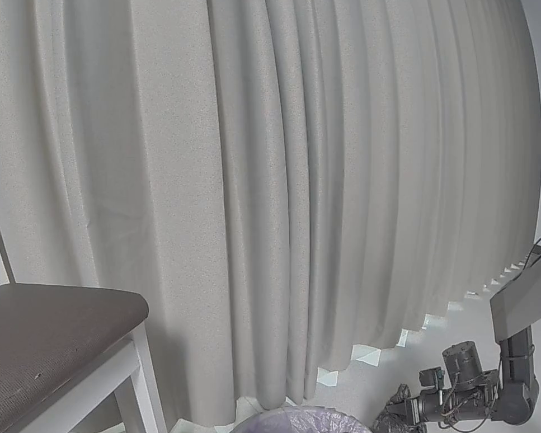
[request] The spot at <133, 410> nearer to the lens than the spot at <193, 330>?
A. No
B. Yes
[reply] B
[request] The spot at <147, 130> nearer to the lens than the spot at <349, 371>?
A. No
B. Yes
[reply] B
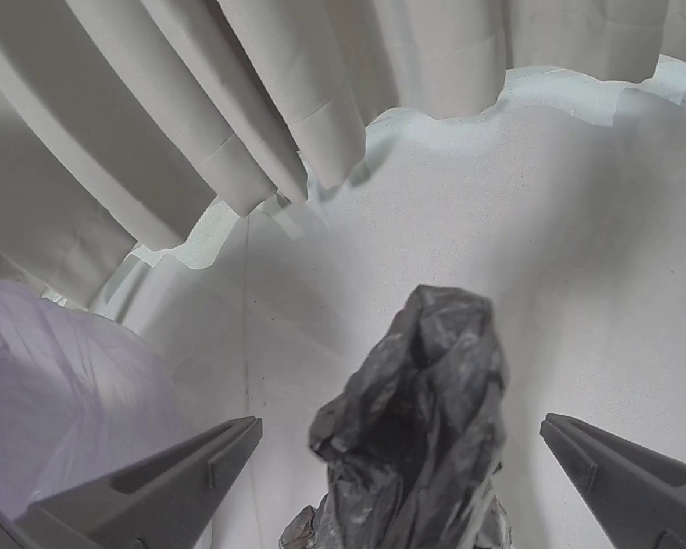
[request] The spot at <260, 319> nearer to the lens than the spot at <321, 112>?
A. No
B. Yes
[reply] A
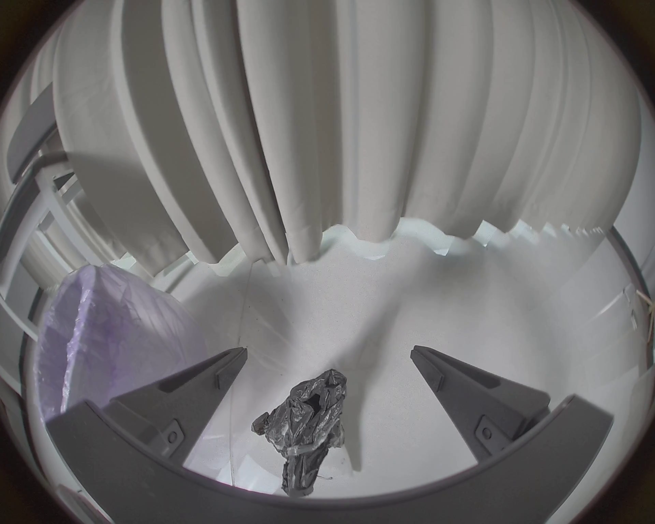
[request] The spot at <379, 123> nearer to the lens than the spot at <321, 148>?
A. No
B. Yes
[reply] B
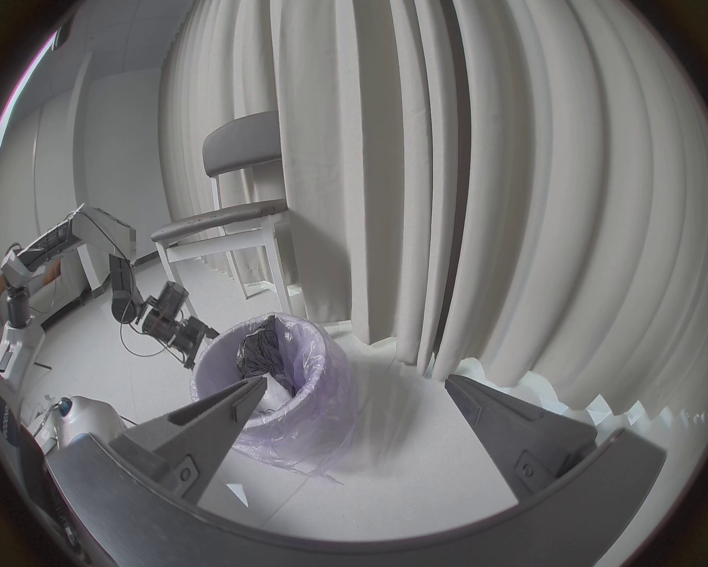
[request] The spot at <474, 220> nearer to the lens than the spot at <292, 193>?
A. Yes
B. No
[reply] A
